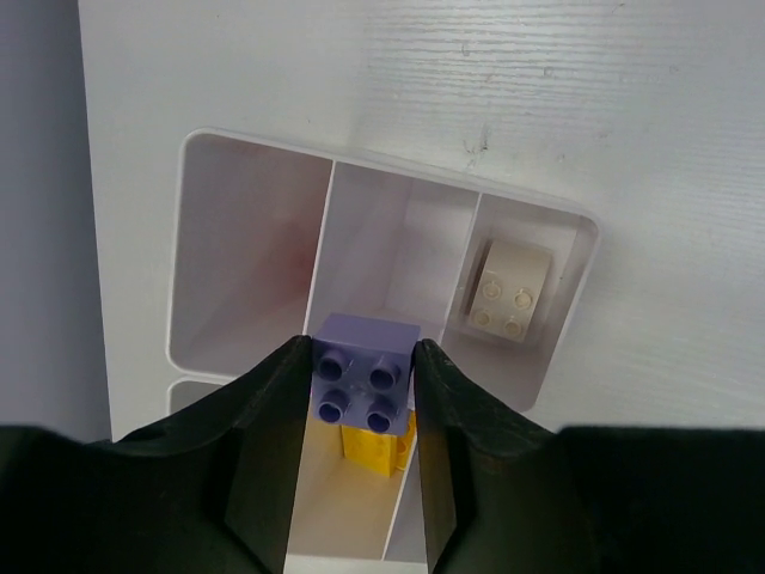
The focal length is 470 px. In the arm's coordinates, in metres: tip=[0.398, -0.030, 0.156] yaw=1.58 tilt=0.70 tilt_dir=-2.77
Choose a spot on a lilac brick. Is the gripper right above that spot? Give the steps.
Lilac brick: pixel (361, 380)
Going straight down, the gripper lands at: (360, 347)
Error right in the image ≈ 0.003 m
Error up in the image ≈ -0.008 m
Image right, in the arm's axes = (cos(yaw), sin(yaw)) = (cos(1.58), sin(1.58)) = (-0.009, 1.000)
Image up, in the arm's axes = (-sin(yaw), cos(yaw)) = (-1.000, -0.009)
Move = error right * image right + error up * image up = 0.003 * (-0.009, 1.000) + (-0.008) * (-1.000, -0.009) = (0.008, 0.003) m
New position = tip + move = (0.398, -0.030) + (0.008, 0.003) = (0.406, -0.027) m
Distance to move = sqrt(0.008^2 + 0.003^2) = 0.009 m
Lined up (within 0.02 m)? 0.009 < 0.02, so yes
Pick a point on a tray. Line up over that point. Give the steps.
Tray: pixel (193, 239)
Going straight down, the gripper lands at: (360, 347)
Error right in the image ≈ -0.071 m
Error up in the image ≈ 0.031 m
Image right, in the arm's axes = (cos(yaw), sin(yaw)) = (cos(1.58), sin(1.58)) = (-0.009, 1.000)
Image up, in the arm's axes = (-sin(yaw), cos(yaw)) = (-1.000, -0.009)
Move = error right * image right + error up * image up = -0.071 * (-0.009, 1.000) + 0.031 * (-1.000, -0.009) = (-0.030, -0.071) m
New position = tip + move = (0.398, -0.030) + (-0.030, -0.071) = (0.368, -0.101) m
Distance to move = sqrt((-0.030)^2 + (-0.071)^2) = 0.077 m
Lined up to begin with (within 0.02 m)? 0.077 >= 0.02, so no
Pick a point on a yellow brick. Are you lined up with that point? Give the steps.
Yellow brick: pixel (374, 446)
Going straight down, the gripper lands at: (360, 347)
Error right in the image ≈ -0.029 m, ignoring height (the point only appears right of the landing spot because of the viewpoint)
Error up in the image ≈ -0.102 m
Image right, in the arm's axes = (cos(yaw), sin(yaw)) = (cos(1.58), sin(1.58)) = (-0.009, 1.000)
Image up, in the arm's axes = (-sin(yaw), cos(yaw)) = (-1.000, -0.009)
Move = error right * image right + error up * image up = -0.029 * (-0.009, 1.000) + (-0.102) * (-1.000, -0.009) = (0.102, -0.028) m
New position = tip + move = (0.398, -0.030) + (0.102, -0.028) = (0.500, -0.058) m
Distance to move = sqrt(0.102^2 + (-0.028)^2) = 0.106 m
Lined up (within 0.02 m)? 0.106 >= 0.02, so no
